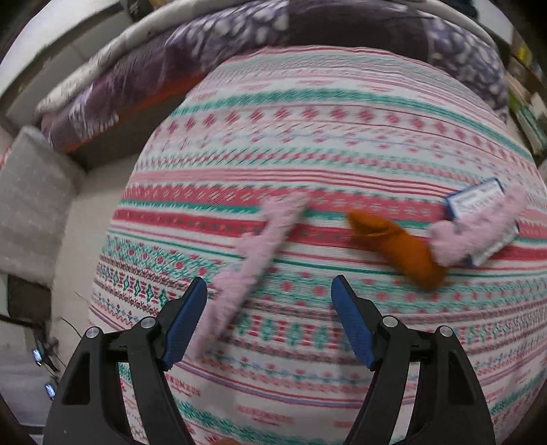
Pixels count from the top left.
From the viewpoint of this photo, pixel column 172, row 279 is 6.1 in away.
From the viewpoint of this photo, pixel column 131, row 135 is 21.7 in away.
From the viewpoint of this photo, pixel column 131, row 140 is 22.8 in away.
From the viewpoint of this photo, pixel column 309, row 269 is 5.4 in away.
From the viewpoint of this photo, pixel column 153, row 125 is 19.7 in away.
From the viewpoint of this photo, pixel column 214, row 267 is 6.0 in away.
